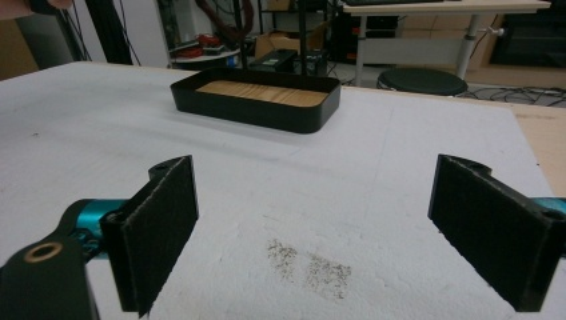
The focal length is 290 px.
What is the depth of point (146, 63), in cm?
168.9
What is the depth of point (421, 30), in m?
2.211
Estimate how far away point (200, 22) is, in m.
2.401
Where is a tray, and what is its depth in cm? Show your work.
Pixel: (290, 96)
Endpoints: (171, 90), (337, 107)
Span in pixels = sqrt((337 - 171)^2 + (107 - 90)^2) = 167 px
True span ≈ 19.7 cm
Depth = focal length * true span / span in pixels = 290 * 19.7 / 167 = 34.2 cm
